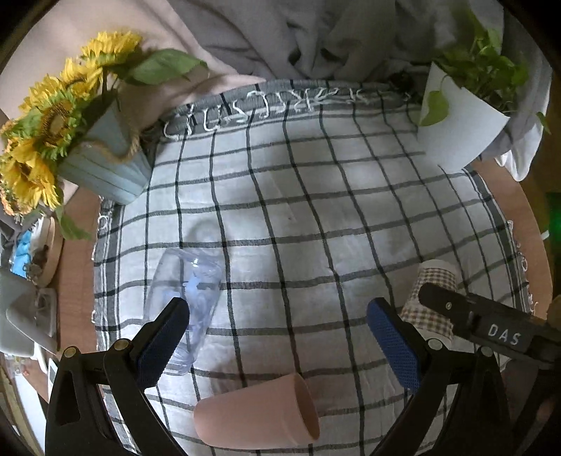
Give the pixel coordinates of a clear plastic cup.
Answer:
[201, 301]

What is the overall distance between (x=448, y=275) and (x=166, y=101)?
1.600 ft

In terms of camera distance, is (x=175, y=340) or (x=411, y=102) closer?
(x=175, y=340)

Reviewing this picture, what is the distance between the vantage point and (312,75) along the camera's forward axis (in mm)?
298

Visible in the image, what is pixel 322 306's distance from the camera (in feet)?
0.714

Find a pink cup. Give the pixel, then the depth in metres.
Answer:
(258,410), 0.132 metres

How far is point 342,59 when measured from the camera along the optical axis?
0.256 metres

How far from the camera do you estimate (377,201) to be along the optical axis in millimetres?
256

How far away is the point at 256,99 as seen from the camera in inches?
12.51

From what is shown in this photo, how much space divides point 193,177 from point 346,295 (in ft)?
0.883

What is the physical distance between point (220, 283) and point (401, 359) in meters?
0.207

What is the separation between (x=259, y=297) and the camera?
0.229 m

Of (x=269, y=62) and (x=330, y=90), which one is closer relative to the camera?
(x=269, y=62)

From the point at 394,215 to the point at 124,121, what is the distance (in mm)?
393

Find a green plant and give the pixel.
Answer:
(459, 126)

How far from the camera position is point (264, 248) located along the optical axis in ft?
0.818

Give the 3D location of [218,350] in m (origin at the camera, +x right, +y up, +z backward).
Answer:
(-0.066, -0.124, -0.211)

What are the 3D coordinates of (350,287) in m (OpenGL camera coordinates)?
(0.079, -0.053, -0.222)

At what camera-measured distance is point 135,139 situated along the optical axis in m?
0.244

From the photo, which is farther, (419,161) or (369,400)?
(419,161)
